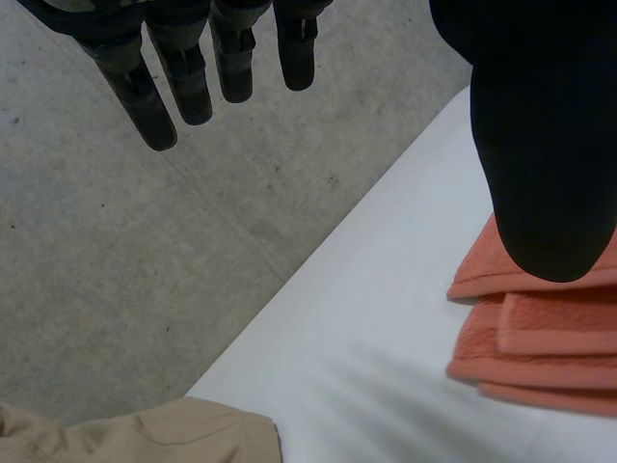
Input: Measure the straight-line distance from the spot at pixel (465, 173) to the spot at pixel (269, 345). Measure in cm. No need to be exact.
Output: 37 cm
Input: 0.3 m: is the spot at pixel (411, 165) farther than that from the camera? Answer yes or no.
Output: yes
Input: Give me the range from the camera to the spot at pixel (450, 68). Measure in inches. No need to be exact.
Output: 37 in
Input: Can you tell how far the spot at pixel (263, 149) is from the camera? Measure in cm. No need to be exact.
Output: 72 cm
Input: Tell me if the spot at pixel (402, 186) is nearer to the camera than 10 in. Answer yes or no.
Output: no
